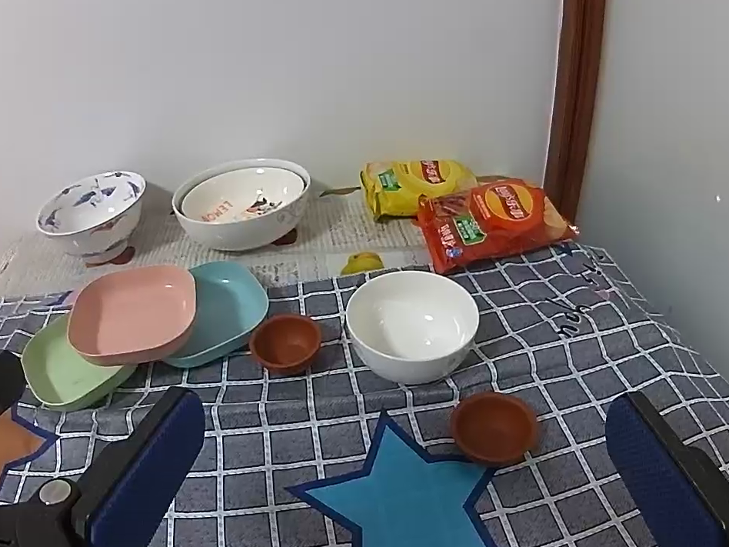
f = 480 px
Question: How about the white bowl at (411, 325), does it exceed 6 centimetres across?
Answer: Yes

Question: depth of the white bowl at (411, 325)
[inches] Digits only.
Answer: 18.8

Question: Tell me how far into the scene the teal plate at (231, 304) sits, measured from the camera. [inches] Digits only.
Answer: 20.5

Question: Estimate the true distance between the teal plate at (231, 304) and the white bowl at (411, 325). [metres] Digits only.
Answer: 0.211

